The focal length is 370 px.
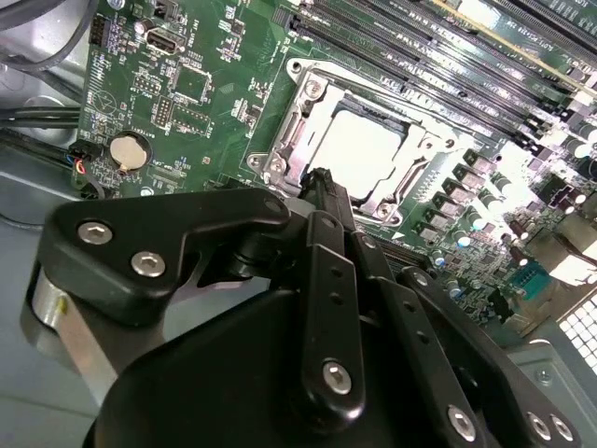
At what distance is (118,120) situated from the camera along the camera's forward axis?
0.204m

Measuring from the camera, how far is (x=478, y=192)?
0.741 feet

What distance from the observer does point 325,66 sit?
0.186 metres

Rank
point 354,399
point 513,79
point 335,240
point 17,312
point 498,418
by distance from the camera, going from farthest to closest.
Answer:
point 513,79 → point 17,312 → point 335,240 → point 498,418 → point 354,399

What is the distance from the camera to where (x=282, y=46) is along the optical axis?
0.182 m

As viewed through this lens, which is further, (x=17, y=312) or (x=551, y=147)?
(x=551, y=147)

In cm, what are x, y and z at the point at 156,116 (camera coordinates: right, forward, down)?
(-7.7, 20.2, -5.8)

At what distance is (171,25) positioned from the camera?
177 millimetres

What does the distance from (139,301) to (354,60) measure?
0.160 m

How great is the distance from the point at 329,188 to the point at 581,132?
0.514 feet

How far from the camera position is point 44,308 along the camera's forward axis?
0.251 ft

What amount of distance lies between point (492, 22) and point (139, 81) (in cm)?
17.8

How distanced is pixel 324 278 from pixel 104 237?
48 millimetres

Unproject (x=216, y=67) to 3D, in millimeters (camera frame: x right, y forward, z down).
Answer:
(-41, 188, -78)

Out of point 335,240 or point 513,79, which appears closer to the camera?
point 335,240

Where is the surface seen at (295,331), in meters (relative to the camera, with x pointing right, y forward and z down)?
(0.000, 0.076, 0.023)

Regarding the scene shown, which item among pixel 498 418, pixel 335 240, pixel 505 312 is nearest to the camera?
pixel 498 418

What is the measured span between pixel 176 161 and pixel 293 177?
0.069m

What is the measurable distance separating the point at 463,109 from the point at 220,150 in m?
0.135

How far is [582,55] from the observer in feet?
0.584

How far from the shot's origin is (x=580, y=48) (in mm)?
174

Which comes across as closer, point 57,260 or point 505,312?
point 57,260

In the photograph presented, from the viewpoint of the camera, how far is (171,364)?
6.1 cm
